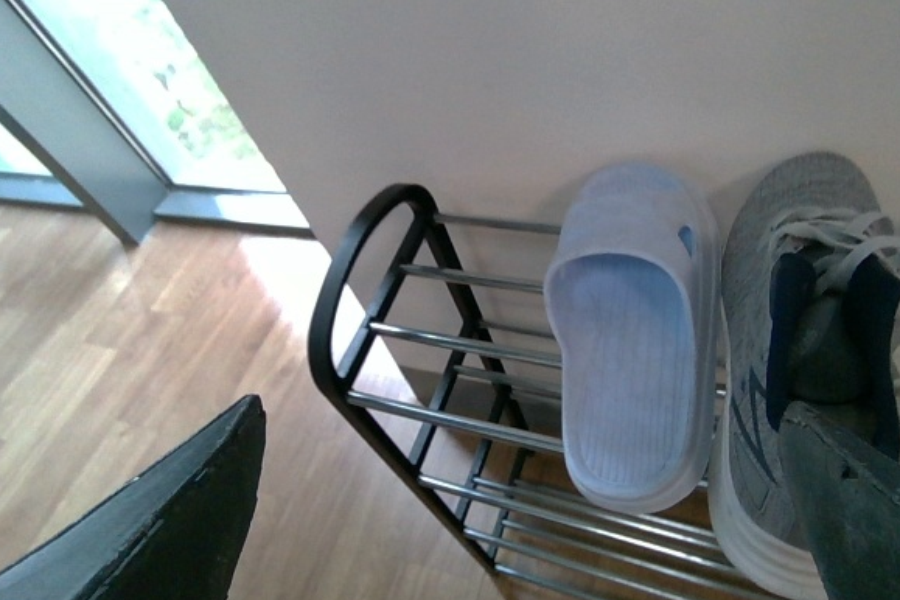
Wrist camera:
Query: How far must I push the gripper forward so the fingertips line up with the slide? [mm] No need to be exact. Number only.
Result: 227
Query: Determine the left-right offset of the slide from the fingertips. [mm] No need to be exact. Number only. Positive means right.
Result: +89
